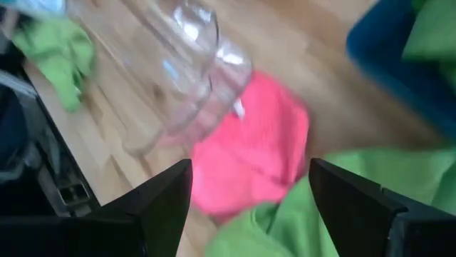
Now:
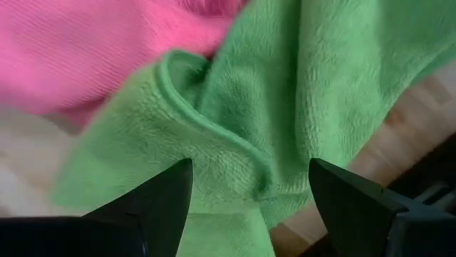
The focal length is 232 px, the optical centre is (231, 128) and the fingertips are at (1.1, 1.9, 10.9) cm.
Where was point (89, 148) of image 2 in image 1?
[224, 237]
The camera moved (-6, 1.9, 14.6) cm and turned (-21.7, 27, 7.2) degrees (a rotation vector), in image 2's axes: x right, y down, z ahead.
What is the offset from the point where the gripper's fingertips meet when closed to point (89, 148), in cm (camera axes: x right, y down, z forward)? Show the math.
Same point in image 1: (224, 237)
Lens distortion: small, but there's too little parallax to triangulate reliably
Depth ≈ 12.7 cm
Right of the camera = (x - centre x) × depth / focal length = (89 - 231) × 12.7 / 232 = -7.8 cm
Down from the camera = (y - centre y) × depth / focal length = (148 - 128) × 12.7 / 232 = 1.1 cm
From the fingertips = (right, down, depth) - fingertips = (-7.8, 1.1, 12.7) - (1.1, 1.9, 10.9) = (-8.9, -0.8, 1.8) cm
Between the fingers? no
